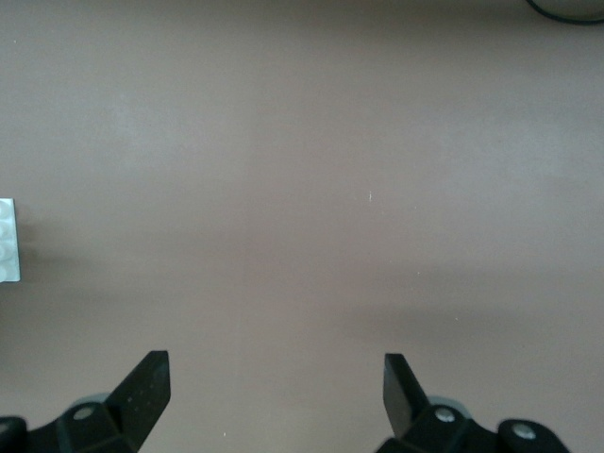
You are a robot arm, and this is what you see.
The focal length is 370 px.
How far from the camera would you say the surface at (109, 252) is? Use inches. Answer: 22.1 in
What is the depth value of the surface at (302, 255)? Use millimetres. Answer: 571 mm
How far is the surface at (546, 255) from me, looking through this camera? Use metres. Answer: 0.583 m
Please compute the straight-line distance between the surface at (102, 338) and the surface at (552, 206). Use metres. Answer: 0.746 m
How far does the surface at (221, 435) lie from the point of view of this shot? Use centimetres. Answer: 60.0 cm
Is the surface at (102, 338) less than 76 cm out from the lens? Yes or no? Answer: yes
